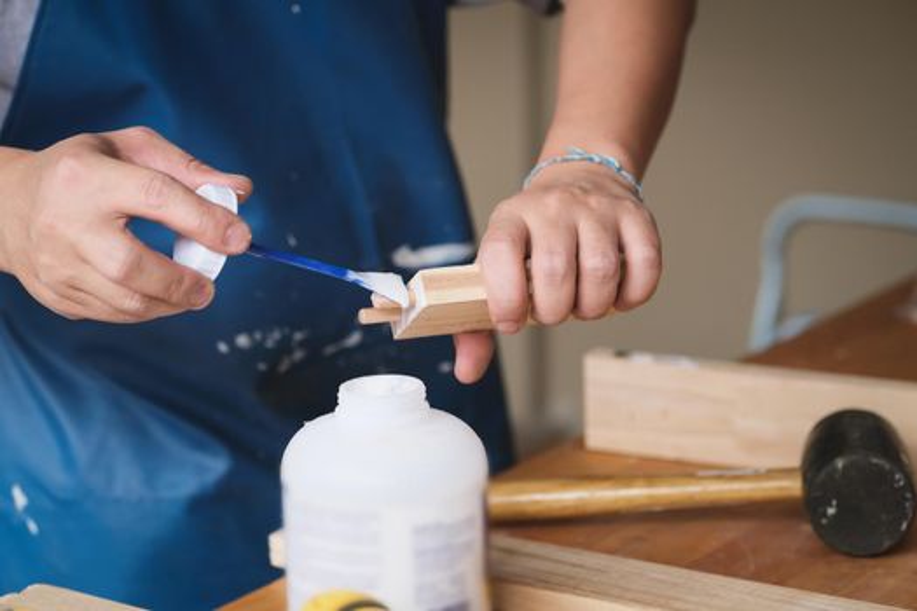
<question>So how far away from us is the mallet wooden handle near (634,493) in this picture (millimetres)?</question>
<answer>around 1139 millimetres</answer>
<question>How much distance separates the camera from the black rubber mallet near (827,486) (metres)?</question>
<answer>around 1.088 metres</answer>
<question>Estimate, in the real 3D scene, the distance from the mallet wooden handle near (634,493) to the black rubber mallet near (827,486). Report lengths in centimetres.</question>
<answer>around 10.9 centimetres</answer>
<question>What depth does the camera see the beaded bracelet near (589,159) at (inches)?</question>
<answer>around 45.8 inches</answer>
